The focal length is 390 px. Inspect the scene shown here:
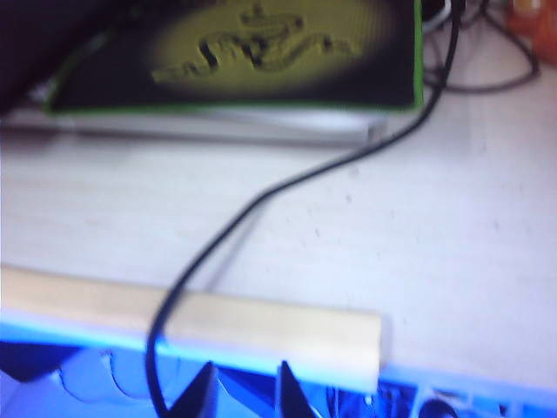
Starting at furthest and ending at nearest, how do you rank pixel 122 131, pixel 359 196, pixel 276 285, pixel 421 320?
pixel 122 131 → pixel 359 196 → pixel 276 285 → pixel 421 320

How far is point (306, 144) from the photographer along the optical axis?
337 millimetres

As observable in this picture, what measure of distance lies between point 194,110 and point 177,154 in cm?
7.7

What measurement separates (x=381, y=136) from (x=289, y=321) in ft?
0.602

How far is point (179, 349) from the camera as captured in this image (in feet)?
0.736

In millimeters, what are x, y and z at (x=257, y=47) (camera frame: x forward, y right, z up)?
(325, -22, 131)

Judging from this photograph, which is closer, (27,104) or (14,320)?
(14,320)

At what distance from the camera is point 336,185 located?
0.979ft

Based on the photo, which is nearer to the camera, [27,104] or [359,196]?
[359,196]

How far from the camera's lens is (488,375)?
196 millimetres

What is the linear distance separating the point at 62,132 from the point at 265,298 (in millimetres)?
287

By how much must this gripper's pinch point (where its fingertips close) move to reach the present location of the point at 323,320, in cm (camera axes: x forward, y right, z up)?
(12.6, 3.1, -2.6)

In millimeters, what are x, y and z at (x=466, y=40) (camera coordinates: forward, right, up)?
(429, 197, 180)

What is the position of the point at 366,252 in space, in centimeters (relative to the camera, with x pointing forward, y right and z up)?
(25.5, 5.4, -2.9)

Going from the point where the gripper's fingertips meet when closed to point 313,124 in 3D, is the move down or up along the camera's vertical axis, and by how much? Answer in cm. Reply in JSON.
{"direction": "up", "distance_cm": 9.4}

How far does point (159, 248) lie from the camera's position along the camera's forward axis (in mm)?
276

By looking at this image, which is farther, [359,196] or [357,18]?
[357,18]

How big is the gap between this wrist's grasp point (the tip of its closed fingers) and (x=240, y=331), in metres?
0.131

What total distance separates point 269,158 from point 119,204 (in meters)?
0.125

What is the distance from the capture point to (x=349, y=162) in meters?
0.315

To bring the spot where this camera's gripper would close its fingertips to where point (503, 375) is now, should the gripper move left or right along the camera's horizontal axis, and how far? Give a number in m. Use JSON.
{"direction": "right", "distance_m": 0.117}

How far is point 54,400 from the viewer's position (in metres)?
1.075

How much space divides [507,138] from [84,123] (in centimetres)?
35.8

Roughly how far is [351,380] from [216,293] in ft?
0.308

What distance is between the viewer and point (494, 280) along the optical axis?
230mm

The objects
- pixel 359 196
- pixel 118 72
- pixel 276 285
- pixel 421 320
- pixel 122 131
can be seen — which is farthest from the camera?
pixel 122 131

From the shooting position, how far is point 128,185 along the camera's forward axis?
32.6cm
